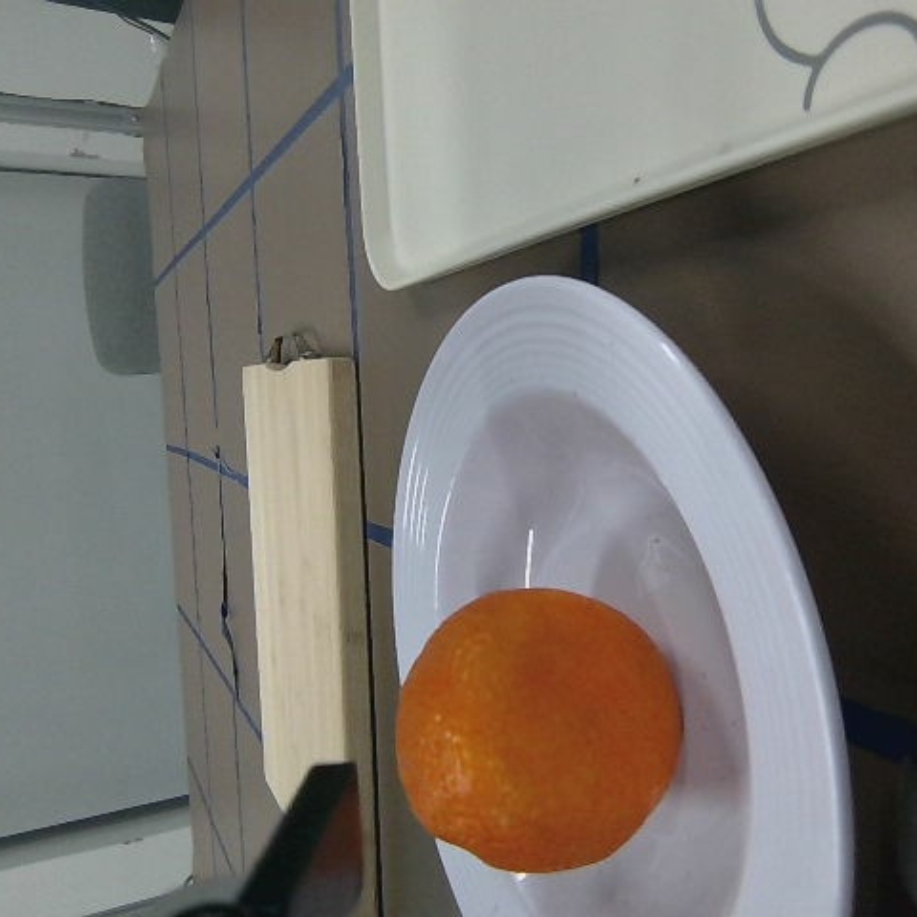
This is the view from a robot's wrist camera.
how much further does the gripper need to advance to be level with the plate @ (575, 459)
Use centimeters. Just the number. 10.3
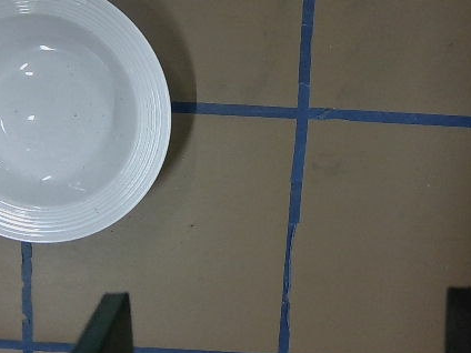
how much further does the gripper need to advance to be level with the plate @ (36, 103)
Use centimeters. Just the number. 29.7
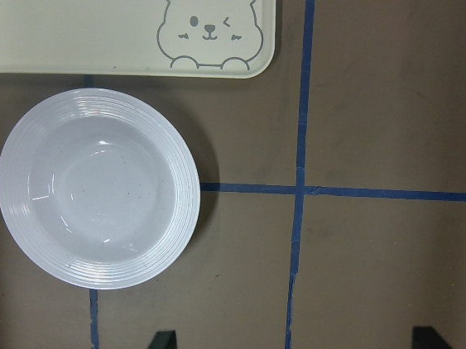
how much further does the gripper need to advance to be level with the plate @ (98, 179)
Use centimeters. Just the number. 29.2
